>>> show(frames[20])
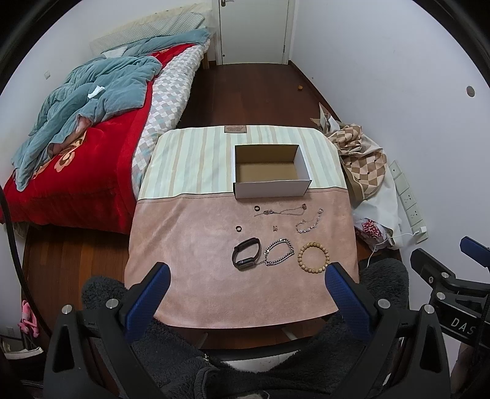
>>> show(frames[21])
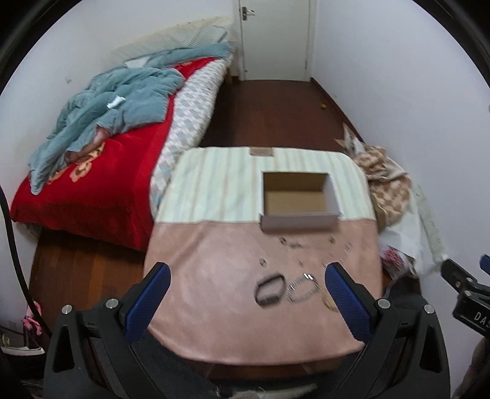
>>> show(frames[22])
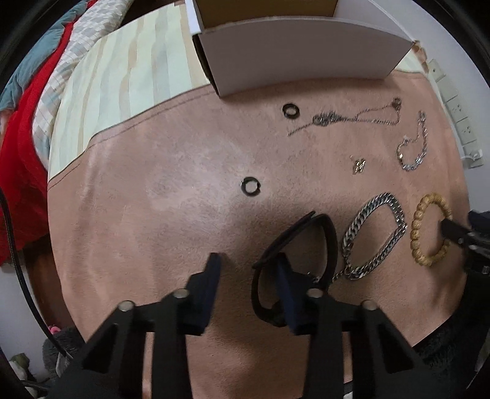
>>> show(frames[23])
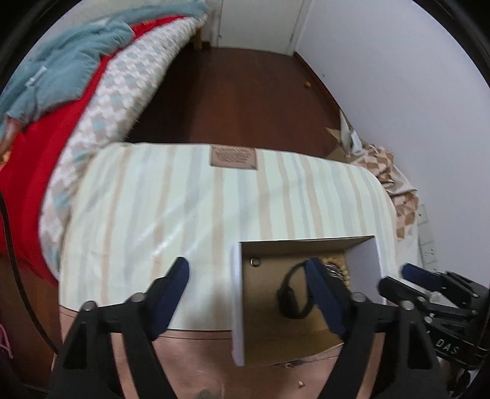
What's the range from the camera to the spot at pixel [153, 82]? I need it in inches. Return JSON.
{"result_in": 15.9}
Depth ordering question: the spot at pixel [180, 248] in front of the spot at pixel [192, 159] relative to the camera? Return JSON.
{"result": true}
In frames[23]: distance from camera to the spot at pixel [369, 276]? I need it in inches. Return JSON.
{"result_in": 7.8}
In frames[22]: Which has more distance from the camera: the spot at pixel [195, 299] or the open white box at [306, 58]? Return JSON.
{"result": "open white box at [306, 58]"}
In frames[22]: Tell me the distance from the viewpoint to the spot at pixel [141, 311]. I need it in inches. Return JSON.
{"result_in": 2.6}
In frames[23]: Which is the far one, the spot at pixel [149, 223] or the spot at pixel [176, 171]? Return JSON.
{"result": "spot at pixel [176, 171]"}
